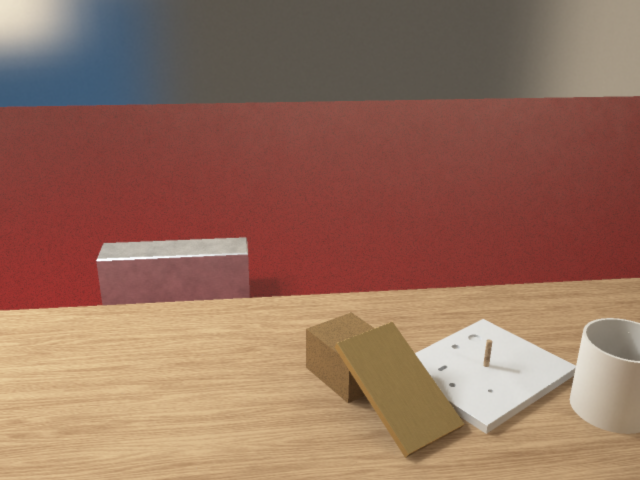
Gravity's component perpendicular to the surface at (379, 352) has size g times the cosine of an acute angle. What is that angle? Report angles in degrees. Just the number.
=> 28
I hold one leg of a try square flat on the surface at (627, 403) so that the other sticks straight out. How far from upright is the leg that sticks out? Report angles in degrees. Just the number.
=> 90
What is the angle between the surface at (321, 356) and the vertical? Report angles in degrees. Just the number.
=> 0
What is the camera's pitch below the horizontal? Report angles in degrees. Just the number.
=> 24
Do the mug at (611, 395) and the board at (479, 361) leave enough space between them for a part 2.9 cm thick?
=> Nope.
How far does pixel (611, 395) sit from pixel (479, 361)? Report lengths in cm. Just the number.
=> 16.0
